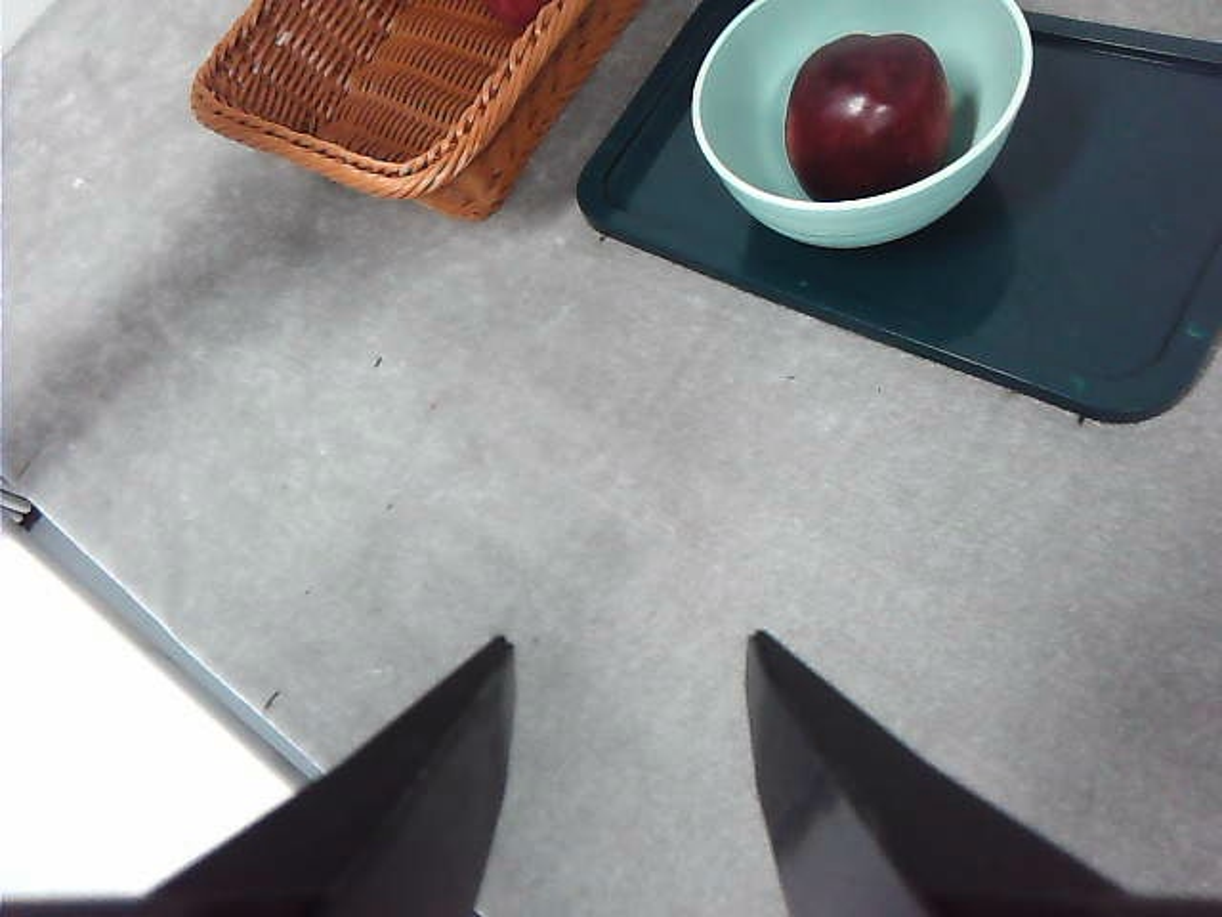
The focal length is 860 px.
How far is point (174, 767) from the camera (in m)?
0.361
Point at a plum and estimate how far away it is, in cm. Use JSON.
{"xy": [869, 113], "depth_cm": 31.5}
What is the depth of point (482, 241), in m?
0.429
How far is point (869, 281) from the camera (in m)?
0.349
